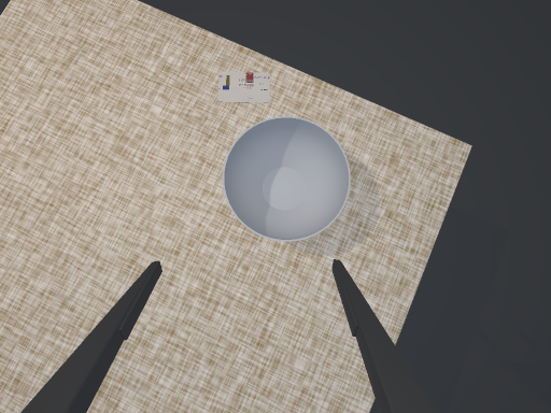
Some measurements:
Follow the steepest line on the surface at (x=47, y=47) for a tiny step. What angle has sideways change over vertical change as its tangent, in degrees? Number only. 90
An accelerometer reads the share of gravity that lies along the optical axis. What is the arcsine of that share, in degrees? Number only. 83
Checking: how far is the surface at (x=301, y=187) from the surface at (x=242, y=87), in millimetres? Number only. 198
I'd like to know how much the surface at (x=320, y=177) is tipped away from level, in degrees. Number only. 44
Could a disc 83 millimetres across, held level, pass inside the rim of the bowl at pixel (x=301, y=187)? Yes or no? Yes
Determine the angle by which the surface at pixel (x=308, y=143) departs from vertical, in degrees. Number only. 30
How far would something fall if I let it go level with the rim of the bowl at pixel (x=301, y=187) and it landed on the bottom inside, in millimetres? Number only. 77
